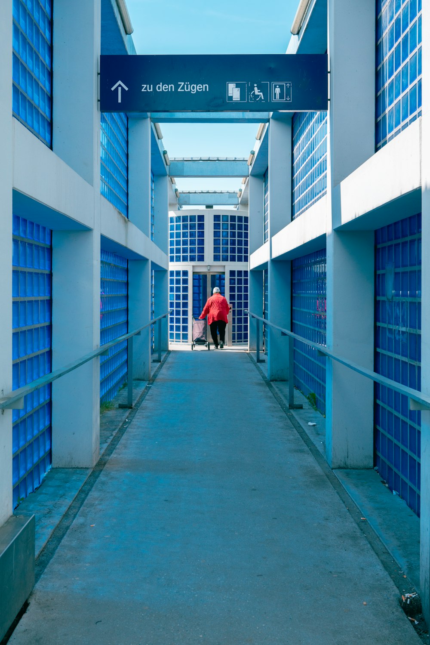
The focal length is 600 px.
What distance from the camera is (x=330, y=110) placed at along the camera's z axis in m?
5.62

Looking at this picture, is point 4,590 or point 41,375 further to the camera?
point 41,375

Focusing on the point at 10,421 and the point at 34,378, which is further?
the point at 34,378

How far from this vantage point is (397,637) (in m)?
2.87

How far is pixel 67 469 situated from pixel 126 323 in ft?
17.7

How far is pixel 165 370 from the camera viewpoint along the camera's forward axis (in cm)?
1205

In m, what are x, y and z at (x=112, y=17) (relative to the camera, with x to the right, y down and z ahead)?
(-1.18, -3.52, 6.98)

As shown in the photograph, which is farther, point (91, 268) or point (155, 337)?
point (155, 337)

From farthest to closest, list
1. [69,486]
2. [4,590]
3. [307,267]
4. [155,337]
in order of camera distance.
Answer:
[155,337] > [307,267] > [69,486] > [4,590]

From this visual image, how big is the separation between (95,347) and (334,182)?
8.81 ft

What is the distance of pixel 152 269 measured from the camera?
14.3 meters

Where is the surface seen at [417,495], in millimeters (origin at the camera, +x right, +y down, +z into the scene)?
(1469, 1256, 4383)

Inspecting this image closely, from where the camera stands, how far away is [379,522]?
14.0ft

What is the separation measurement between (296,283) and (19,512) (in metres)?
6.90

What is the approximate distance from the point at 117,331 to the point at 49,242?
4509 mm

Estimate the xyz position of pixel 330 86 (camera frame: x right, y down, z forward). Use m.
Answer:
(1.07, -2.19, 5.63)

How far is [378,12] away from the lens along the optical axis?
5461mm

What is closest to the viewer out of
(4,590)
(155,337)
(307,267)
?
(4,590)

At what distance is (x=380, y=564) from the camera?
3.64 m

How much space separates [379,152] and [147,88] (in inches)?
105

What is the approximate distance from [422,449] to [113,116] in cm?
744

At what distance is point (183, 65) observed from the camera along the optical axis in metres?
5.80

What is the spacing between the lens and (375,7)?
18.0 ft
